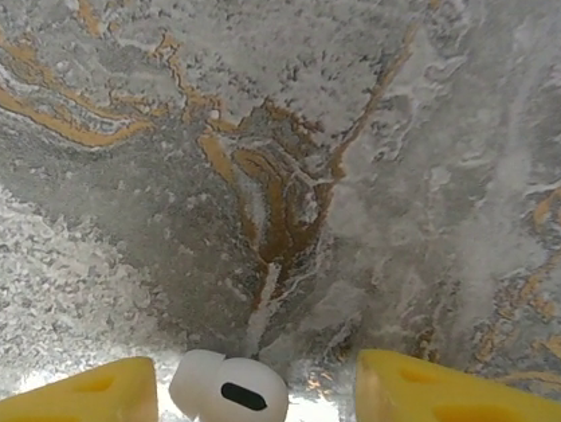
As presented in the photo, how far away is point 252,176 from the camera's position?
97 millimetres

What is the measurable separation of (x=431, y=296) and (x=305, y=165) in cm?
3.4

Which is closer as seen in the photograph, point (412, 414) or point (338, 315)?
point (412, 414)

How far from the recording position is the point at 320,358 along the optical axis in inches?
4.11

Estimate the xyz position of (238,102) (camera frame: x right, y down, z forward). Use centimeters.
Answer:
(-0.8, -2.0, 9.4)

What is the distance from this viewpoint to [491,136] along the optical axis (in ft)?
0.304

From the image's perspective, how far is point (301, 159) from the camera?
0.096 m

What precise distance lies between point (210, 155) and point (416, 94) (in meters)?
0.038

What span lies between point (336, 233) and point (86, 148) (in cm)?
5.0

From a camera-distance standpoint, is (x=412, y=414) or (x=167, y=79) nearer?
(x=412, y=414)

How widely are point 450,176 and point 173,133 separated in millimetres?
51

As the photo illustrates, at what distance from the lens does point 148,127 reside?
9.6 cm

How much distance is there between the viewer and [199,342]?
10.5 cm

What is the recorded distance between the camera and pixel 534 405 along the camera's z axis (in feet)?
0.240

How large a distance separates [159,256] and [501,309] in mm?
65

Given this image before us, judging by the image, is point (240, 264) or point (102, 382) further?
point (240, 264)

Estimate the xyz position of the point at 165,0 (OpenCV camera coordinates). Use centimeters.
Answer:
(-2.0, -3.7, 9.0)

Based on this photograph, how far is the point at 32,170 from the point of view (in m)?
0.099

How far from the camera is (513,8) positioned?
8.8cm

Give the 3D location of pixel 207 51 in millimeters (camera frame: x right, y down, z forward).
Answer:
(-13, -29, 92)
